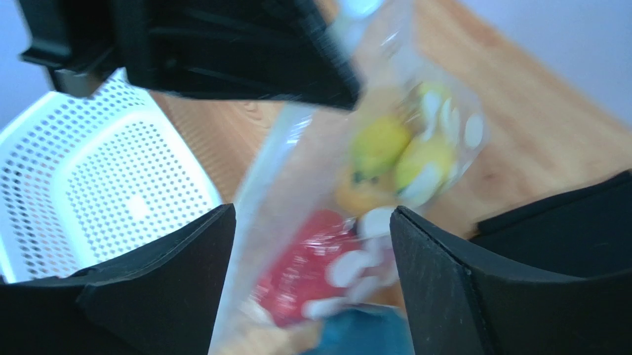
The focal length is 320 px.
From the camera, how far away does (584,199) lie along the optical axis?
0.320 m

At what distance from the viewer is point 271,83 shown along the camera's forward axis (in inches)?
5.21

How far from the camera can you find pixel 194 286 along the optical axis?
0.101 meters

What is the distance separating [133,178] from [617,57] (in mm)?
603

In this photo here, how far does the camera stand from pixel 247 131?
0.455 m

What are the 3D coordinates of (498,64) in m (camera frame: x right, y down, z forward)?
(0.242, -0.146, 0.410)

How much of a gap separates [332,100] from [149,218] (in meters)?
0.384

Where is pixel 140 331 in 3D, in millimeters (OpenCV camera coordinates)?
(-38, 35, 71)

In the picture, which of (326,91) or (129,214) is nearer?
(326,91)

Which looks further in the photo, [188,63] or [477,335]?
[188,63]

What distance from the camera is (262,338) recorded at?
1.171 ft

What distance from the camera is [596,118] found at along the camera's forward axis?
1.189 feet

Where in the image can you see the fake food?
[348, 199]

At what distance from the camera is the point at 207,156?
0.455 m

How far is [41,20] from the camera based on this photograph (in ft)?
0.304

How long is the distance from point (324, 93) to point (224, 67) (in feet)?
0.140

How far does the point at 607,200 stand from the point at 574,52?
16.9cm

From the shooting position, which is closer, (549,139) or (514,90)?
(549,139)
